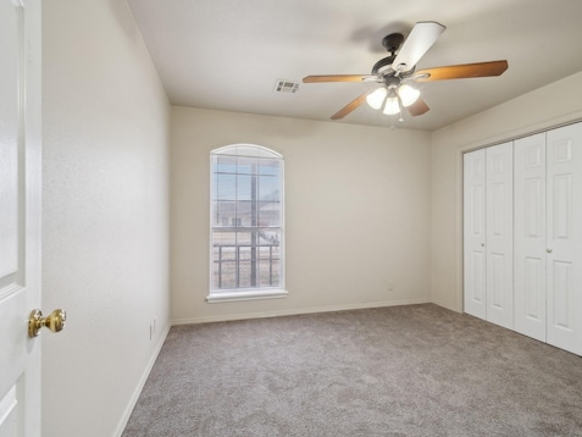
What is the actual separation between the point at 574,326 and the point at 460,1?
2.94 metres

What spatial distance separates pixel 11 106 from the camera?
0.60 meters

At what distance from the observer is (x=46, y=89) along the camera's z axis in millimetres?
988

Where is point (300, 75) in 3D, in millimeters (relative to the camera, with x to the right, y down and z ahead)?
(92, -1295, 2667)

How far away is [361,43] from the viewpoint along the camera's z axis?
7.17ft

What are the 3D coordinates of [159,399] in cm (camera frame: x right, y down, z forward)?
(-89, 123, 201)

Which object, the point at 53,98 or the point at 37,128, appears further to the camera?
the point at 53,98

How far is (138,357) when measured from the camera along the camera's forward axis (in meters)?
2.08

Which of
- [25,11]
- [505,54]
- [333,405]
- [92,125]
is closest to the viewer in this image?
[25,11]

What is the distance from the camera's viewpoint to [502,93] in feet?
9.94

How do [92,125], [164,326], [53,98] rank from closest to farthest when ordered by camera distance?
[53,98] < [92,125] < [164,326]

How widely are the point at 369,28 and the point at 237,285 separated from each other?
3011mm

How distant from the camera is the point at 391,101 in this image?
2316mm

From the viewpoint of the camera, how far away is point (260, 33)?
6.84 ft

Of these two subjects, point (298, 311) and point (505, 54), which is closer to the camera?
point (505, 54)

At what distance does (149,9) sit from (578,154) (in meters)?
3.68

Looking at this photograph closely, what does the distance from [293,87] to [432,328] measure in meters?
3.00

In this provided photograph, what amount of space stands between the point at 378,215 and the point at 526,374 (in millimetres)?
2309

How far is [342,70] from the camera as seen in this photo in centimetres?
258

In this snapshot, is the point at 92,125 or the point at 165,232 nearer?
the point at 92,125

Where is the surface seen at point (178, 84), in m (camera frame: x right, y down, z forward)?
(-1.09, -1.30, 2.88)

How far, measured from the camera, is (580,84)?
2.63 metres

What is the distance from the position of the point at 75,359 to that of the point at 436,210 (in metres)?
4.36
